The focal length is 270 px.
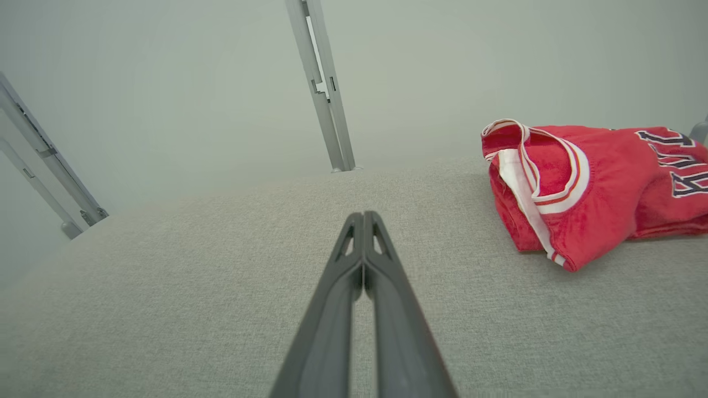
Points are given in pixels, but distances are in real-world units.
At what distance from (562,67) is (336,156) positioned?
608mm

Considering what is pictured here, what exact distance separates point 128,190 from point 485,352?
4.076 ft

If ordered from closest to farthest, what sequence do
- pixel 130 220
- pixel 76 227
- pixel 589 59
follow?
1. pixel 130 220
2. pixel 589 59
3. pixel 76 227

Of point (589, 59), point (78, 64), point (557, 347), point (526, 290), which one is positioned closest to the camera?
point (557, 347)

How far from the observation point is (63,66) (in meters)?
0.765

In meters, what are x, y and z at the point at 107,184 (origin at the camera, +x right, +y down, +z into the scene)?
(-0.931, -0.050, 0.990)

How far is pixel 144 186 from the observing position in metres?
0.975

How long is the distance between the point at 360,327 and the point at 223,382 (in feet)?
0.407

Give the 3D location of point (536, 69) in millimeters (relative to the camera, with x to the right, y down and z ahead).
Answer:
(428, -304, 634)

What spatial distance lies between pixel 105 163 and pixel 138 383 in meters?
1.023

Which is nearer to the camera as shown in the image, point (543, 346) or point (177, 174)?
point (543, 346)

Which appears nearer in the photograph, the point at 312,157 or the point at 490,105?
the point at 490,105

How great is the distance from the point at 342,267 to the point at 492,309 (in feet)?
0.672

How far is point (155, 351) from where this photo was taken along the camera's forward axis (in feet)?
0.851

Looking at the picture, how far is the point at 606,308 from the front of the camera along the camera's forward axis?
8.17 inches

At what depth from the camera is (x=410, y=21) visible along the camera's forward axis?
61.5cm

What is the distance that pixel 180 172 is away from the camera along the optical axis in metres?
0.925

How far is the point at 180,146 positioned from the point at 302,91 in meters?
0.459

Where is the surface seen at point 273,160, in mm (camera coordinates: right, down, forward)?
(-259, -121, 863)

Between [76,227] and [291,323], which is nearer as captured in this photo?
[291,323]

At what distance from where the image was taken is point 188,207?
1.713 ft

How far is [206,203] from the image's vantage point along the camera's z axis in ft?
1.697

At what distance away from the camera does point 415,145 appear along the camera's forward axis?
77.1 cm
